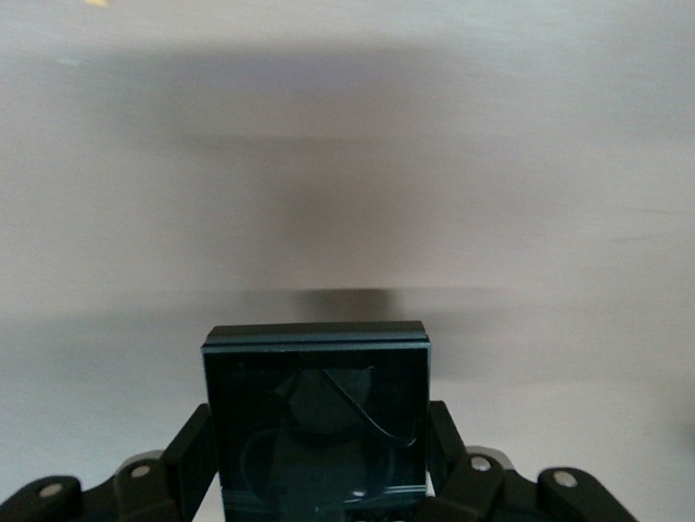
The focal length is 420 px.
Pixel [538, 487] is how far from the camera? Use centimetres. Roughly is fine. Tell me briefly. Pixel [538, 487] sits 10cm from the camera.
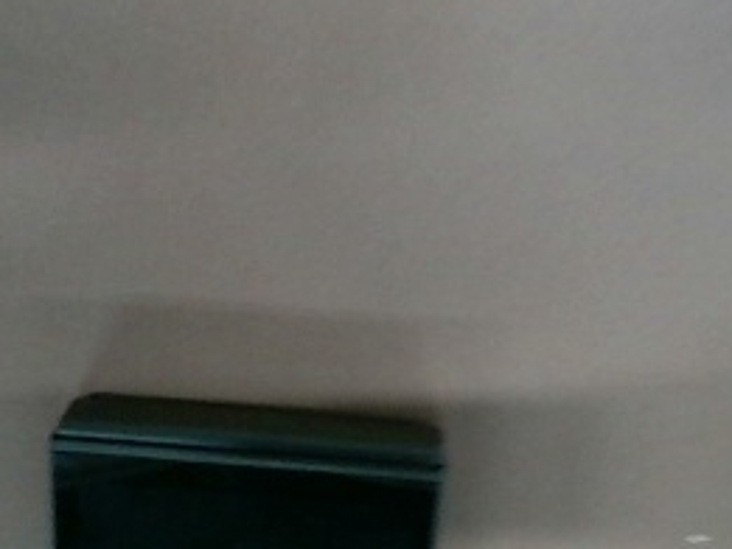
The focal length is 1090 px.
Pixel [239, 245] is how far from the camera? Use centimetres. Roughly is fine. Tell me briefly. Pixel [239, 245] sits 19cm from the camera.
